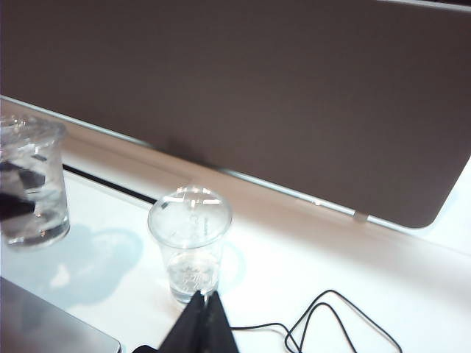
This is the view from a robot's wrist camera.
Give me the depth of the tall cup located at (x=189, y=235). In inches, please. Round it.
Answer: 14
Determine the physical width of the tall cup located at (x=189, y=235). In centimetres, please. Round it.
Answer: 8
